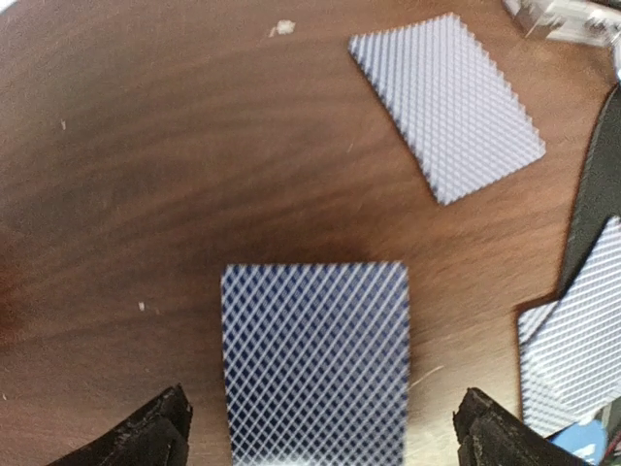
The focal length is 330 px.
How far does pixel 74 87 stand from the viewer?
0.135 meters

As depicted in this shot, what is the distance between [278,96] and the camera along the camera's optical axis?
0.425 feet

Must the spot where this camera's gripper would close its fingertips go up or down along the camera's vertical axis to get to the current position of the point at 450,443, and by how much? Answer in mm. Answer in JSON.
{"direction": "down", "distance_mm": 32}

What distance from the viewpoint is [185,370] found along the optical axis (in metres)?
0.118

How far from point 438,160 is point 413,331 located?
68mm

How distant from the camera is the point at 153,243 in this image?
0.407 feet

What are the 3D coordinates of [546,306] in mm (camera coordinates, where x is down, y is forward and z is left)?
(27, 114, -97)

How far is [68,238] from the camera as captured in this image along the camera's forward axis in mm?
125

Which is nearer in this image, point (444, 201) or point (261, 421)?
point (261, 421)

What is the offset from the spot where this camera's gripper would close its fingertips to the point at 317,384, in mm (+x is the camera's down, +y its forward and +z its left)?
(-7, 7, 1)

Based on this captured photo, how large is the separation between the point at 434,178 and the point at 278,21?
10.6 centimetres

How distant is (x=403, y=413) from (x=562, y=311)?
84mm

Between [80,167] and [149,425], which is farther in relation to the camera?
[80,167]

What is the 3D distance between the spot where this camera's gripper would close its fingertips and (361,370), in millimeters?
19

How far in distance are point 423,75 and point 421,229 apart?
7.1cm

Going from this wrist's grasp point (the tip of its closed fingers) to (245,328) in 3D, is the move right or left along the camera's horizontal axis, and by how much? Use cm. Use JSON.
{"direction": "left", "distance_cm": 2.5}

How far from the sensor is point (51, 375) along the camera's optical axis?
118 millimetres

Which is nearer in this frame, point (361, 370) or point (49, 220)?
point (361, 370)

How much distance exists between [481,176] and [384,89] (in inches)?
2.16

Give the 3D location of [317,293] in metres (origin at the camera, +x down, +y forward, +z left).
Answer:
(0.016, 0.105, 0.000)

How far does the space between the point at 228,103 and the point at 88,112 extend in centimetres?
8.1

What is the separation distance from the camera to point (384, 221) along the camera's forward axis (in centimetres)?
12.3

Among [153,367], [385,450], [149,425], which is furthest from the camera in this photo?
[153,367]

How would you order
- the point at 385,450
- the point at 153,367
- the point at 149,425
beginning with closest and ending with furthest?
1. the point at 149,425
2. the point at 385,450
3. the point at 153,367

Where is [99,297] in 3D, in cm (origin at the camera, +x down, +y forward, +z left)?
(2.4, 12.2, 9.8)

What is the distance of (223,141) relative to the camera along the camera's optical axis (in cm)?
12.8

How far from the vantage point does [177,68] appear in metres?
0.133
